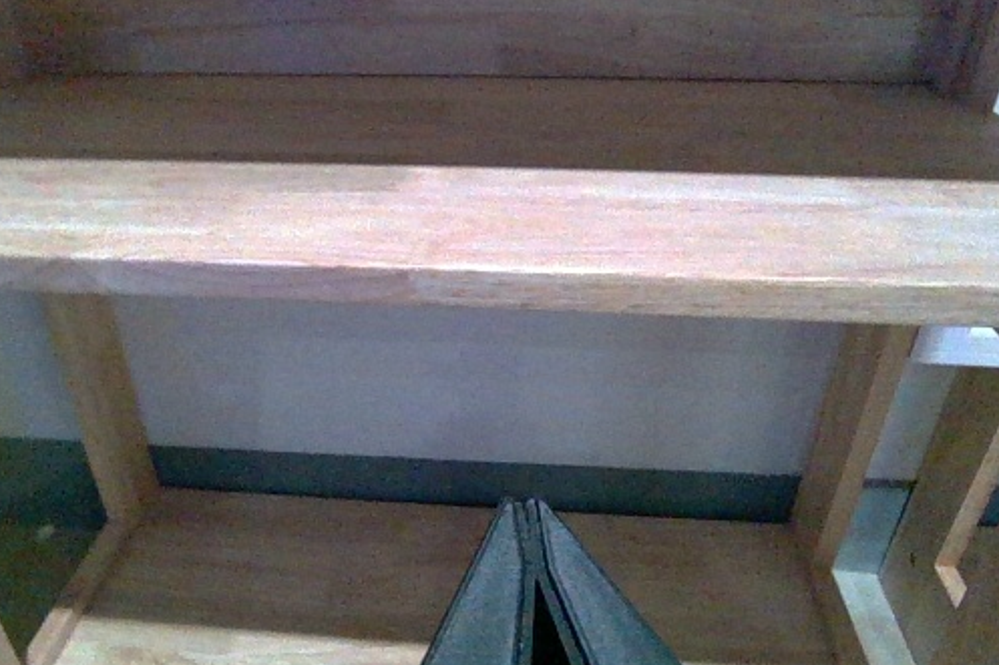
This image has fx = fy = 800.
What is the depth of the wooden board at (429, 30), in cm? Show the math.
Real size ≈ 57.9 cm
Opposite edges: (24, 26), (927, 35)
Apparent size = √((927 − 24)² + (35 − 26)²) = 903 px
Depth = focal length × real size ÷ apparent size = 800 × 57.9 ÷ 903 = 51.3 cm
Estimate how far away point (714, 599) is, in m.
0.67
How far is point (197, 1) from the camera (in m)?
0.52
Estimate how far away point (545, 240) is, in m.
0.31
